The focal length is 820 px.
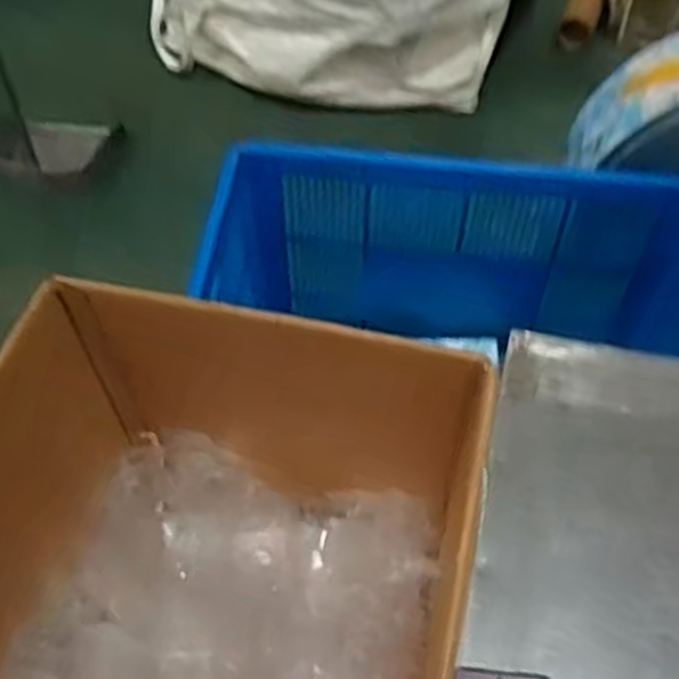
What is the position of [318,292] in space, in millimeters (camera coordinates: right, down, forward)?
(-40, -78, 1593)

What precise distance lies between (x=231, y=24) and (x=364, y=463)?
1.650 metres

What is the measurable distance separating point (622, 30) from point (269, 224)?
4.309 ft

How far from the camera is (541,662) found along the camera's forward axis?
0.594 metres

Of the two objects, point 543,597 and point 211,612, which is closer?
point 543,597

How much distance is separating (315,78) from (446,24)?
0.338 meters

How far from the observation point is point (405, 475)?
2.701ft

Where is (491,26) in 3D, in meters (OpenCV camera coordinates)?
(0.370, -0.741, 2.189)

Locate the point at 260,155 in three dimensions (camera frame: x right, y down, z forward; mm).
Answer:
(-131, -290, 1432)

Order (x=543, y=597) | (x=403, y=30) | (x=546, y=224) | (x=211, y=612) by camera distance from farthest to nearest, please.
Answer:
(x=403, y=30)
(x=546, y=224)
(x=211, y=612)
(x=543, y=597)

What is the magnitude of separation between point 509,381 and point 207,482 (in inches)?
13.10

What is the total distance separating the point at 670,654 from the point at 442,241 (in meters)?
1.027

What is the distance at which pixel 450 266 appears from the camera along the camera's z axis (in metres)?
1.569

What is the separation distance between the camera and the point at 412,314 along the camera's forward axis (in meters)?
1.629

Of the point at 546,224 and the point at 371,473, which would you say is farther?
the point at 546,224

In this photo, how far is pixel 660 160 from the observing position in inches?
68.02

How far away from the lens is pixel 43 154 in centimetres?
196.5

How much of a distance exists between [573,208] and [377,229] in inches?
13.36

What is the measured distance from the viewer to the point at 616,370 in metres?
0.824

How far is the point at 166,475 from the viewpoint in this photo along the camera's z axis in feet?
2.801

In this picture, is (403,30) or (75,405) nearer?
(75,405)

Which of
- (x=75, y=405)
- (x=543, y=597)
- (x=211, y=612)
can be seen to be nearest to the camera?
(x=543, y=597)

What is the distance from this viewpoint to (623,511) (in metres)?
0.675
